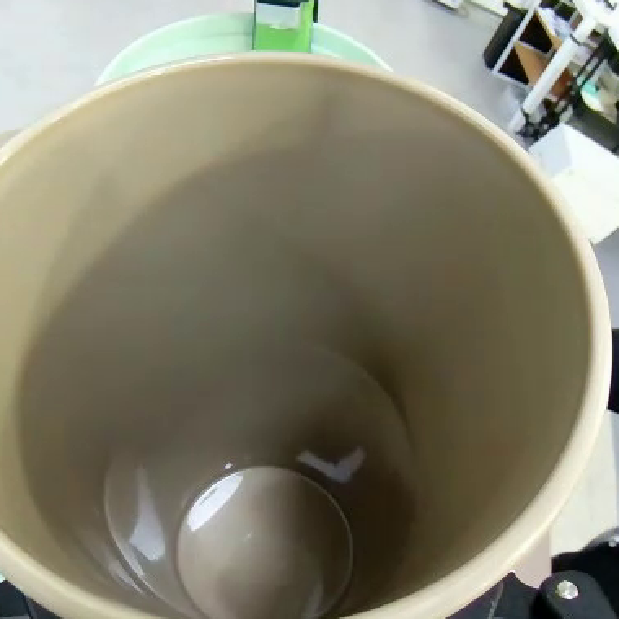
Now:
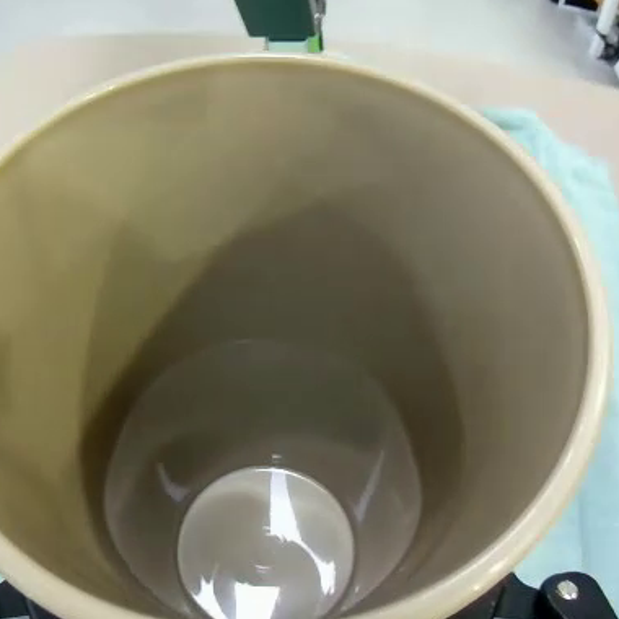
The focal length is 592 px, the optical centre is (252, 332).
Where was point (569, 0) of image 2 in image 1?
[504, 69]
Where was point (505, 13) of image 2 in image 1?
[439, 70]
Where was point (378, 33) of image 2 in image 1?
hidden
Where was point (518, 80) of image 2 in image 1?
hidden
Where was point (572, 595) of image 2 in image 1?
on the gripper
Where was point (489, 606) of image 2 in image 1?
on the gripper
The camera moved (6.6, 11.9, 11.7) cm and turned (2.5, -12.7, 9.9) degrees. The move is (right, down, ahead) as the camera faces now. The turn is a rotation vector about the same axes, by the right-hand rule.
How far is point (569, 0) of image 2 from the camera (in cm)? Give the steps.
In image 1: (504, 69)
Lens distortion: too large to triangulate
Estimated depth ≈ 225.6 cm
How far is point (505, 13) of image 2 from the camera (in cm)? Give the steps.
In image 1: (439, 70)
Lens distortion: too large to triangulate
Estimated depth ≈ 218.4 cm
